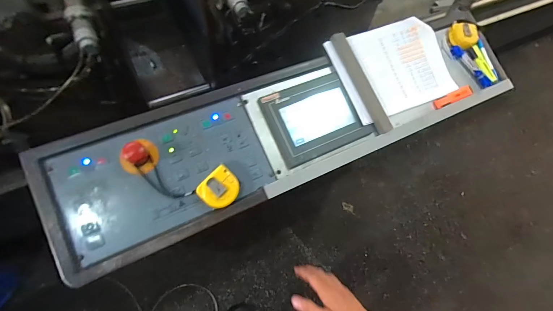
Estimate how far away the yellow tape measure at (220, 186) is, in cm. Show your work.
Edges: (234, 174), (205, 203)
Physical size ≈ 7.7 cm
Size in pixels = √((234 − 205)² + (203 − 174)²) = 41 px
Focal length ≈ 280 px
Distance from the camera = focal length × physical size ÷ size in pixels = 280 × 7.7 ÷ 41 = 52.6 cm
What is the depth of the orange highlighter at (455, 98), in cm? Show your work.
Edges: (433, 105), (471, 89)
Physical size ≈ 10.4 cm
Size in pixels = √((471 − 433)² + (105 − 89)²) = 41 px
Distance from the camera = focal length × physical size ÷ size in pixels = 280 × 10.4 ÷ 41 = 71.0 cm
